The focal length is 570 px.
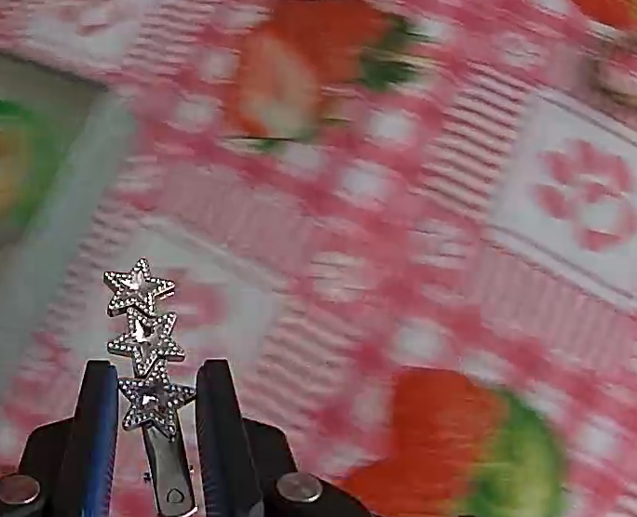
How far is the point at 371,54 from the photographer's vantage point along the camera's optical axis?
0.772 feet

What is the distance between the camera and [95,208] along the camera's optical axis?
22.9 cm

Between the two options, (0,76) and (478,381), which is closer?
(478,381)

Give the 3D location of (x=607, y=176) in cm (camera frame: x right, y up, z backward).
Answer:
(12.1, 3.1, -21.2)

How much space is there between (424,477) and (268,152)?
140 mm

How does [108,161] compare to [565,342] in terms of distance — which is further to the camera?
[108,161]

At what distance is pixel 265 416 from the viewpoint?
206 millimetres

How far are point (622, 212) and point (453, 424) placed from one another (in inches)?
4.17

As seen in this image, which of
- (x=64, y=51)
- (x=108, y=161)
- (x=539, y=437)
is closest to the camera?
(x=539, y=437)

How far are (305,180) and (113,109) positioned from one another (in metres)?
0.081

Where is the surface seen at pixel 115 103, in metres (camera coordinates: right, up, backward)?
(-0.078, 0.062, -0.210)

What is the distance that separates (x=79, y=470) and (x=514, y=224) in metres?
0.180

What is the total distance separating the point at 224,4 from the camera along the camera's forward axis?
0.824 feet

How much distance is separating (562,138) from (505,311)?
2.93 inches

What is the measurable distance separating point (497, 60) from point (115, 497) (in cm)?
23.8

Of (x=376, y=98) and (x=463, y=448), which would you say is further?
(x=376, y=98)

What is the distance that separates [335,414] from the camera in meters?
0.203

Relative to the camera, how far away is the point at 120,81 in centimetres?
24.9

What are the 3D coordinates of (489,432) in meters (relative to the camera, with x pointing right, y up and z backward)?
(0.065, -0.062, -0.196)

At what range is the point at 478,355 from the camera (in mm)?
203

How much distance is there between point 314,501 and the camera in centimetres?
7.8

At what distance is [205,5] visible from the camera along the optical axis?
0.253 metres

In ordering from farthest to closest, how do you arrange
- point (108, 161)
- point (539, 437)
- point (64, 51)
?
point (64, 51)
point (108, 161)
point (539, 437)
